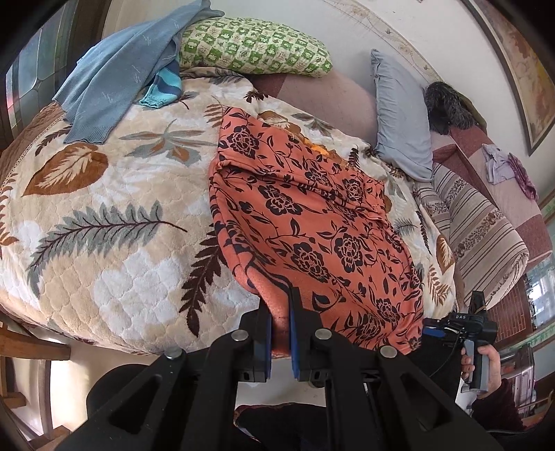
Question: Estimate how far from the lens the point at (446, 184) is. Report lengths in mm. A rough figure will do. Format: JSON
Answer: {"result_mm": 781}

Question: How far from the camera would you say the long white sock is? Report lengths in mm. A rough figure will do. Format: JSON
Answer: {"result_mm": null}

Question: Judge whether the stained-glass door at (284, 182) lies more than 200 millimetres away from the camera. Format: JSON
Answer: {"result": null}

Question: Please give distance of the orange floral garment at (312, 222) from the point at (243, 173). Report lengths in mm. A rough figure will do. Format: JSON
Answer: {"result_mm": 141}

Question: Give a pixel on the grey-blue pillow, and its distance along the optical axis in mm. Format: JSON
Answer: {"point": [402, 115], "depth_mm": 640}

